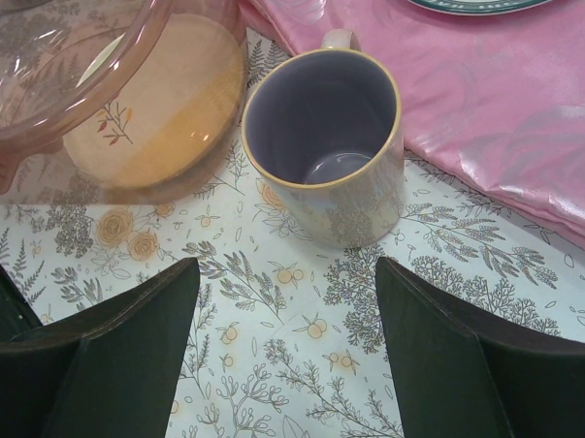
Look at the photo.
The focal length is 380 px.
depth of the surface at column 77, row 365:
65 millimeters.
the surface at column 319, row 29 z distance from camera:
350 millimeters.
the surface at column 27, row 318 camera range:
352 millimeters.
